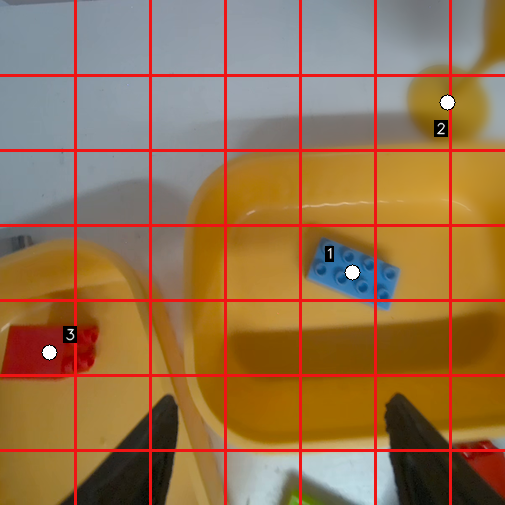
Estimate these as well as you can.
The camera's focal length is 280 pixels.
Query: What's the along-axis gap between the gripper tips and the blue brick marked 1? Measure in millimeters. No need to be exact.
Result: ~119 mm.
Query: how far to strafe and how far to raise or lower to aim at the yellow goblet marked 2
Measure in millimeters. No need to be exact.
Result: Right by 155 mm / up by 82 mm.
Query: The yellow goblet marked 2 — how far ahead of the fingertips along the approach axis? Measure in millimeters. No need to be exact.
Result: ~222 mm.
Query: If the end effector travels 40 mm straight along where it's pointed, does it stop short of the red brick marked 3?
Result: Yes.
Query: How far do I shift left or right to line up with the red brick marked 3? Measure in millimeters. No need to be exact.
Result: Left by 149 mm.
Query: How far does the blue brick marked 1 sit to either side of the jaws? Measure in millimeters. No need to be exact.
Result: Right by 56 mm.
